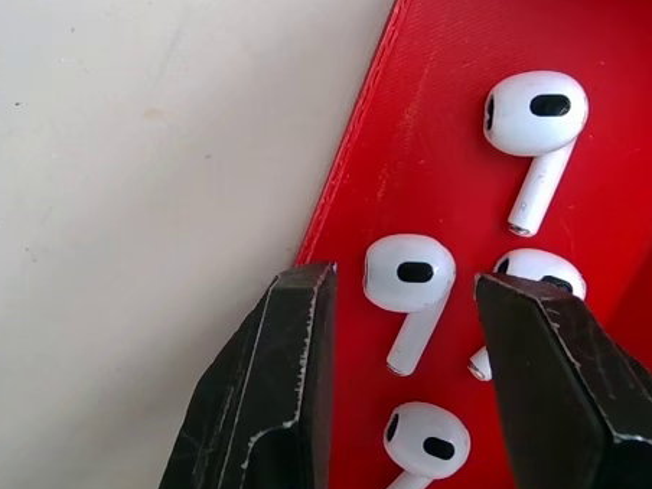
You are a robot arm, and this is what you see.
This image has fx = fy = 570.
How far from the camera would you say the earbuds at (407, 274) is?
A) 150 mm
B) 103 mm
B)
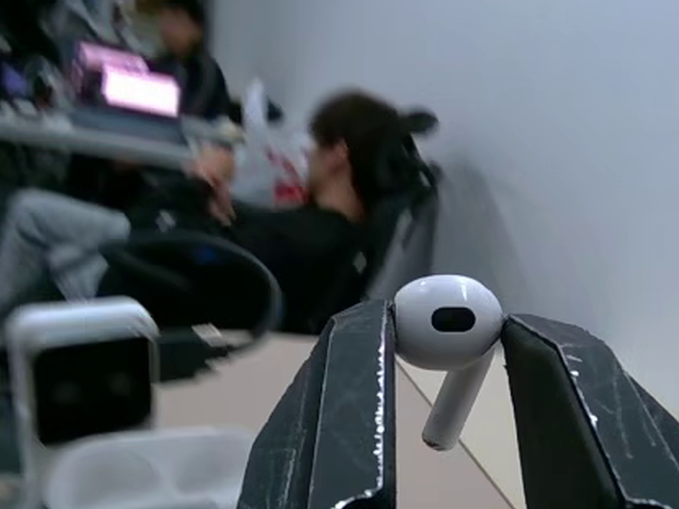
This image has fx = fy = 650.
How far from the camera would you say point (157, 337) is?
A) 246 mm
B) 69 mm
C) 130 mm
D) 37 mm
A)
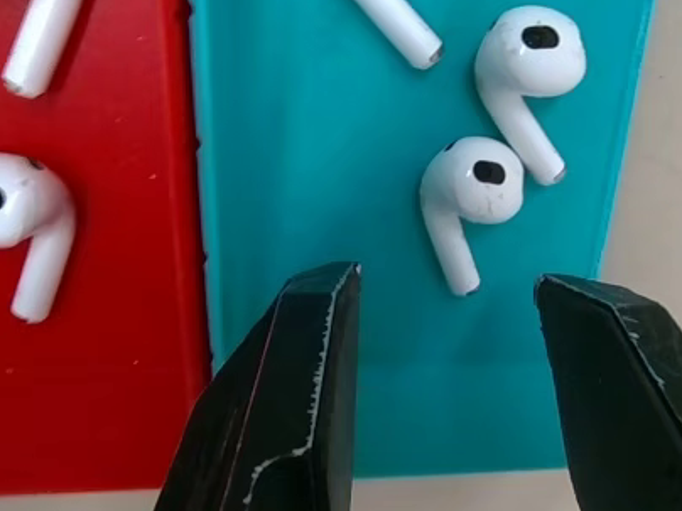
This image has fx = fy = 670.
How far from the camera would you say the earbuds at (465, 191) is?
A) 63 mm
B) 105 mm
B)
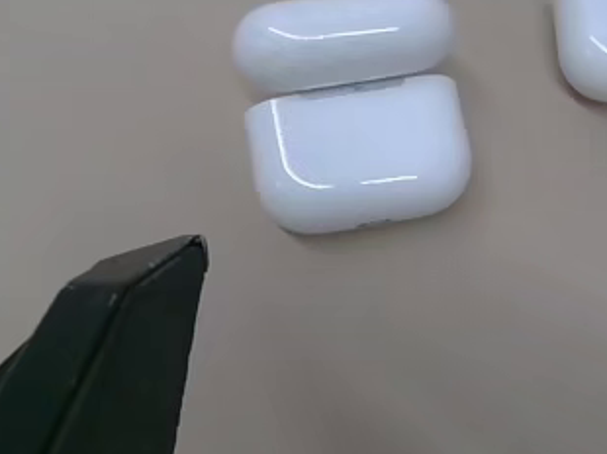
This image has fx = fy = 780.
How far from the camera would you say the open white case at (353, 112) is?
A) 167 mm
B) 109 mm
C) 256 mm
A)
